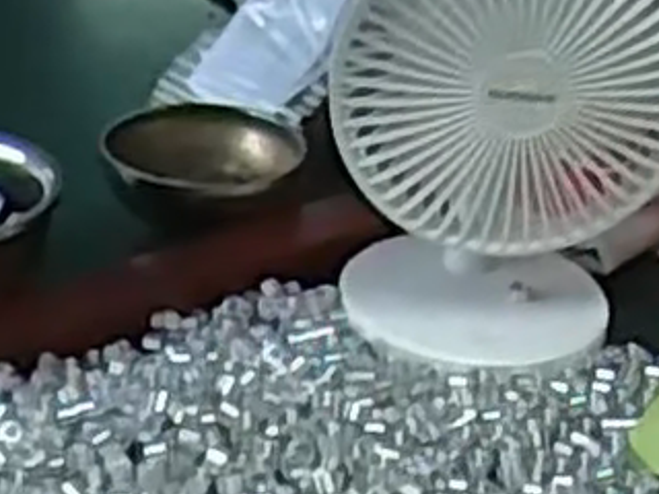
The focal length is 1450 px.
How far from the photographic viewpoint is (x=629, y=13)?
0.63m

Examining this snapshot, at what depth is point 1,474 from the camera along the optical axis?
1.799ft

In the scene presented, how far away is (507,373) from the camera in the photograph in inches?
26.56

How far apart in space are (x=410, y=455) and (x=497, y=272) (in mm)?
172

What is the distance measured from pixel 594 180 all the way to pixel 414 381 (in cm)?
12.8

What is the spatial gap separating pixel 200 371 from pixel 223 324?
75mm

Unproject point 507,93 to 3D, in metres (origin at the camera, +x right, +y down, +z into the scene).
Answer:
(0.078, -0.067, 0.630)

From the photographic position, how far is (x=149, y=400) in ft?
1.95

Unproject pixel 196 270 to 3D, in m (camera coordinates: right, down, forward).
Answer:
(-0.071, 0.013, 0.788)

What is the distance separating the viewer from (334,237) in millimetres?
794

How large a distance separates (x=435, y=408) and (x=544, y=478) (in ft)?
0.20

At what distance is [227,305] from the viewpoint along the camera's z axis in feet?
2.31

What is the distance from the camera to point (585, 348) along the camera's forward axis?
2.297ft

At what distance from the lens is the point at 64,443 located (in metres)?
0.57

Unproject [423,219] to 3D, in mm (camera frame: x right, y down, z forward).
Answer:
(44, -13, 674)

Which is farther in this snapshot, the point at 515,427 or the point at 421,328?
the point at 421,328

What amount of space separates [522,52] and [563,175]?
0.08 metres

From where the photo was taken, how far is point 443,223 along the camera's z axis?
0.68 metres

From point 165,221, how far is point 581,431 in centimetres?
26.6
